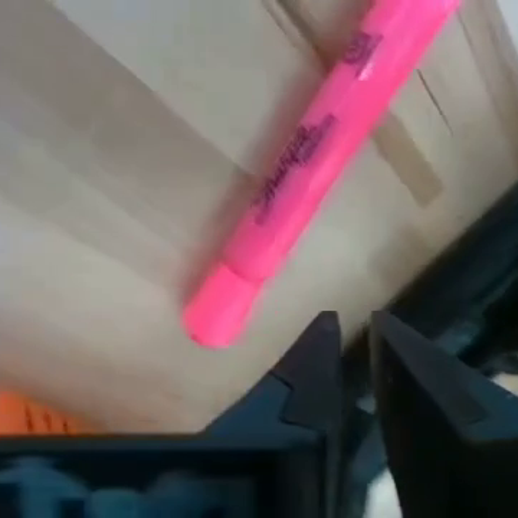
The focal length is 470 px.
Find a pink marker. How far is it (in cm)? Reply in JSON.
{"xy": [314, 150], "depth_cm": 13.6}
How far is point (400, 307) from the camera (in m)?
0.197
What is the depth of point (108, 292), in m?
0.150
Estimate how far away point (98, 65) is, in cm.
11.5
